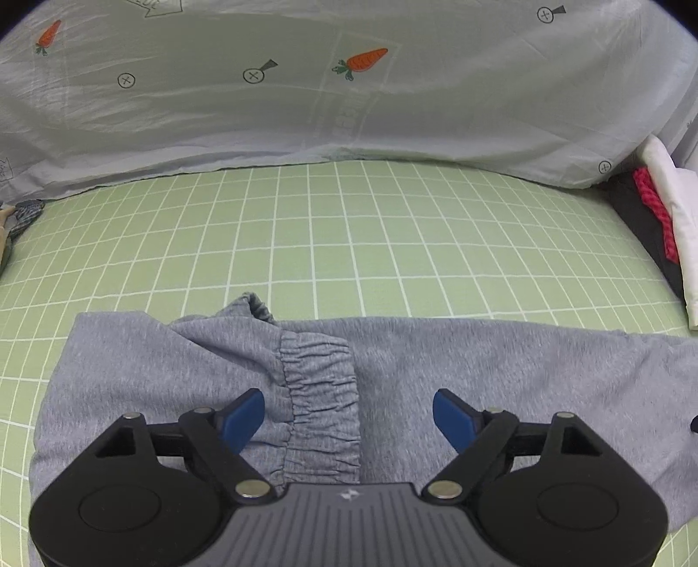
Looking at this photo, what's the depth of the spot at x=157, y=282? 26.9 centimetres
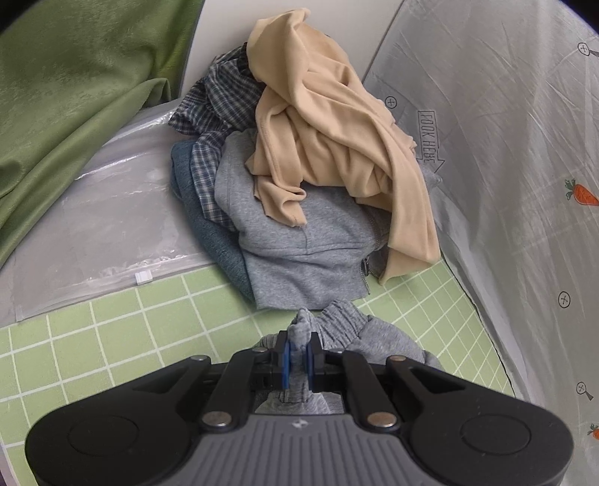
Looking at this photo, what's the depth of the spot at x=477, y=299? 44.2 centimetres
